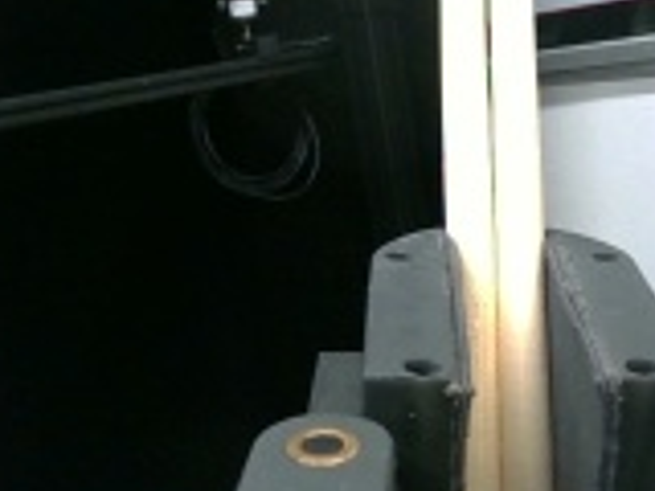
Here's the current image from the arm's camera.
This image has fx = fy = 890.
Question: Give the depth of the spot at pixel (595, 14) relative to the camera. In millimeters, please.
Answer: 1534 millimeters

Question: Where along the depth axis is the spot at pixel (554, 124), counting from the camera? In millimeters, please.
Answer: 1687 millimeters

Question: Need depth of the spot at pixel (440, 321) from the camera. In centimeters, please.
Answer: 8.6 centimeters

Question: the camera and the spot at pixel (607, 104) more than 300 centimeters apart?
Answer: no

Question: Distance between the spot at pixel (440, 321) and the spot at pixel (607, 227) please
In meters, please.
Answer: 1.660 meters

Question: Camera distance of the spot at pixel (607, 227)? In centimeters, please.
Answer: 165.9 centimeters

